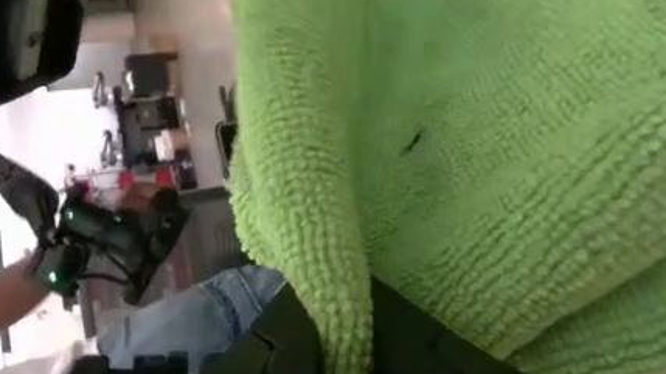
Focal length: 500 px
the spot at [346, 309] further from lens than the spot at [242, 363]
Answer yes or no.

yes

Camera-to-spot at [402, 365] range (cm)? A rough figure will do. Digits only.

7

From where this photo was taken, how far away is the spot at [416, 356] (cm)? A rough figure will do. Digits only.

7

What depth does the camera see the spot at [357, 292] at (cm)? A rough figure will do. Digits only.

9

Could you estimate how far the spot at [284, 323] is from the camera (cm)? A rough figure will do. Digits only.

8

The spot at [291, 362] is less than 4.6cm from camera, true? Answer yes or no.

no

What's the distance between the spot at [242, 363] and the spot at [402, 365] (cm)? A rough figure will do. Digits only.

2

